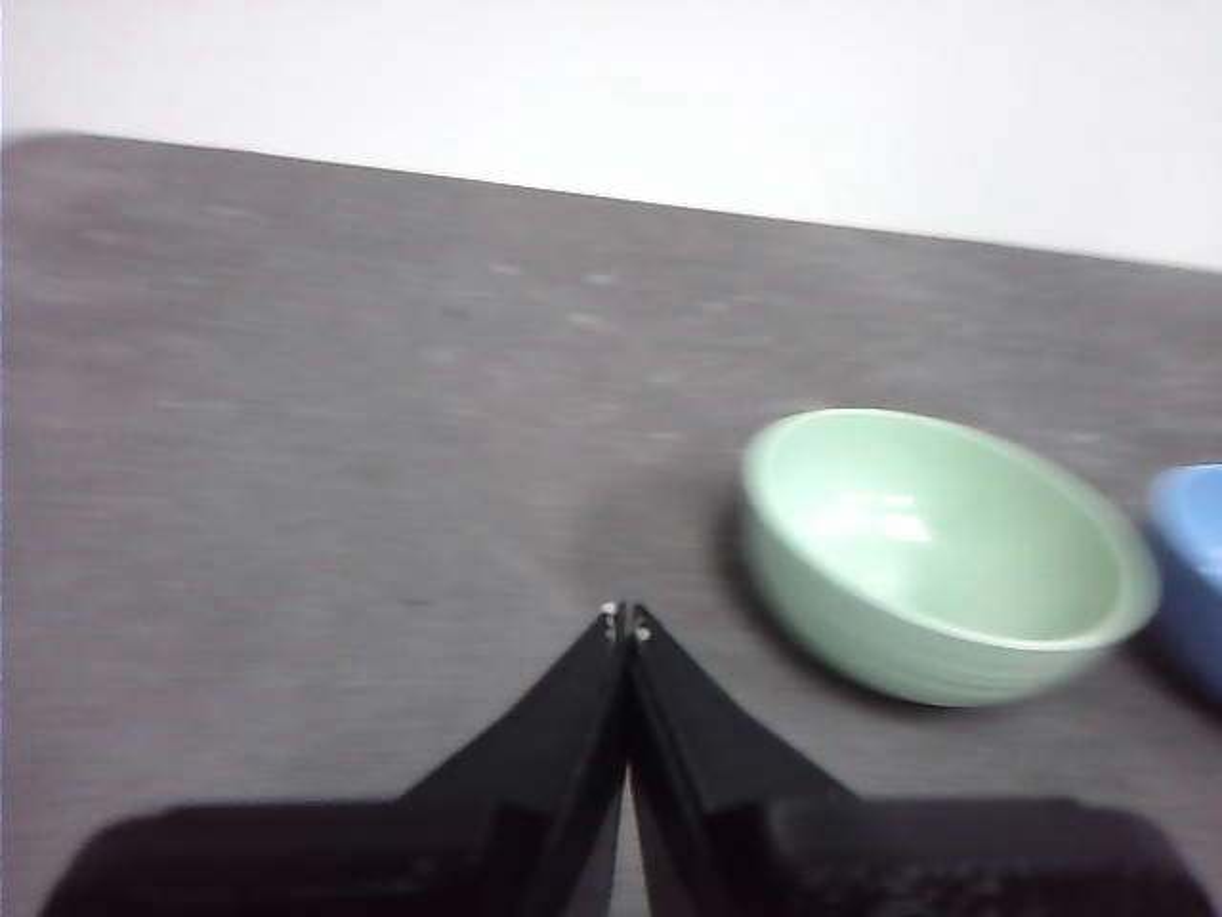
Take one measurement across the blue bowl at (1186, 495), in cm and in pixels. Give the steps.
True size ≈ 8.7 cm
Edges: (1185, 467), (1185, 673)
Apparent size = 673 − 467 = 206 px
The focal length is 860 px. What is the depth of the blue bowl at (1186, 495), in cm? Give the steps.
Distance = focal length × true size ÷ apparent size = 860 × 8.7 ÷ 206 = 36.3 cm
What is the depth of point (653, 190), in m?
0.75
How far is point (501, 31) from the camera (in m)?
0.67
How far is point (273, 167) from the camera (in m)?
0.67
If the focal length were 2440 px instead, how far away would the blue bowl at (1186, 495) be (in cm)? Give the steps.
Distance = focal length × true size ÷ apparent size = 2440 × 8.7 ÷ 206 = 103.0 cm
